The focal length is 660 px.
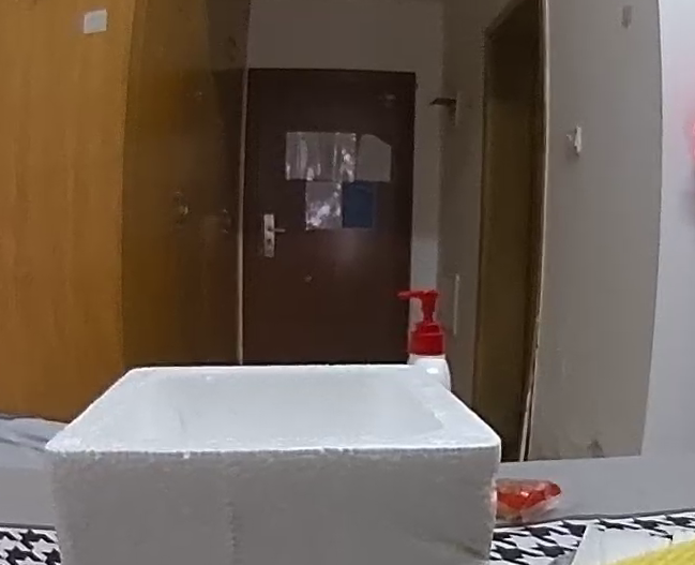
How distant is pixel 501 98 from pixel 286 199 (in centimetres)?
158.7

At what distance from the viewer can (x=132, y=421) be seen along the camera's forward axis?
0.312 meters

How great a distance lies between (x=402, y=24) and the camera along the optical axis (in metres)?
4.026

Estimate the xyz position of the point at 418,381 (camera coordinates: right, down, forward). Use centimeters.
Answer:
(3.9, 5.5, 36.4)

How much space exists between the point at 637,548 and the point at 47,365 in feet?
4.815

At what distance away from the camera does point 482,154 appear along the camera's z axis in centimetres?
304.3

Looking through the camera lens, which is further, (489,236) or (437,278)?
(437,278)

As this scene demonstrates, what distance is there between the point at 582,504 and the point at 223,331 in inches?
115.49

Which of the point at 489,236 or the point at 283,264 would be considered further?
the point at 283,264

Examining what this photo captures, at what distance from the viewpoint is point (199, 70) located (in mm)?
2408

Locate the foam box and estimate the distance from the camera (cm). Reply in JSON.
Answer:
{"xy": [272, 563], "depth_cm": 23.9}

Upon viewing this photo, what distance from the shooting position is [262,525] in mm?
238

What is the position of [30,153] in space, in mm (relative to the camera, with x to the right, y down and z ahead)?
(-771, -336, 1466)

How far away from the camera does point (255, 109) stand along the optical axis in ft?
13.142

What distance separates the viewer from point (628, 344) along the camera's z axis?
1609 millimetres

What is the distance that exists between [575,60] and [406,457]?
2039 mm

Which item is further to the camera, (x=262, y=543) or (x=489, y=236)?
(x=489, y=236)

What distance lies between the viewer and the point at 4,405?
4.918ft
